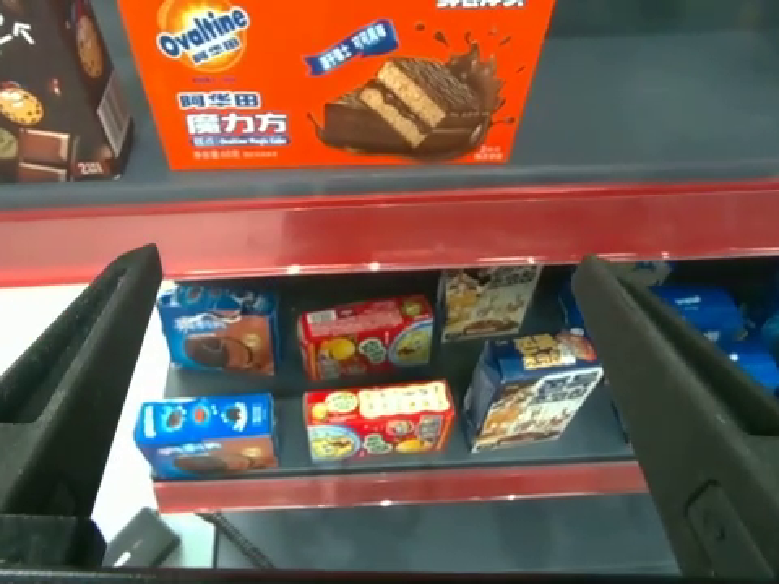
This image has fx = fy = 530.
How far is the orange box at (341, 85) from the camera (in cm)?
23.6
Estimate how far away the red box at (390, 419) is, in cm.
54.5
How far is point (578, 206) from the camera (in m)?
0.27
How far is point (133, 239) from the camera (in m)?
0.27
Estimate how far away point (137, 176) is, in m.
0.27
